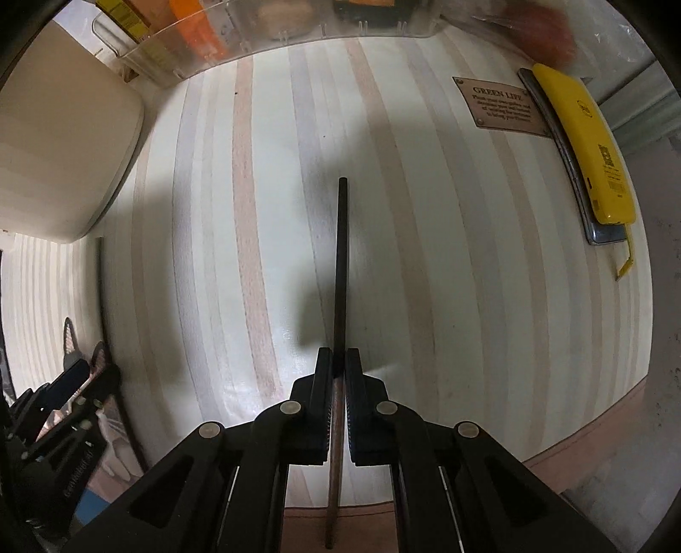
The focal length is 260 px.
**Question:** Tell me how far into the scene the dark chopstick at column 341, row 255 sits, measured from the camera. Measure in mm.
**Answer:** 126 mm

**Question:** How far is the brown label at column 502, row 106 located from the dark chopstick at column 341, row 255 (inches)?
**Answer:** 6.3 in

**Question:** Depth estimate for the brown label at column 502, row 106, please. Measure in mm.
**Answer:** 124 mm

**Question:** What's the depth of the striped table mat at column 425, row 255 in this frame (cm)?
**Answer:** 12.5 cm

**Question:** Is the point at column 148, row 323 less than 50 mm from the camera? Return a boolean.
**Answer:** false

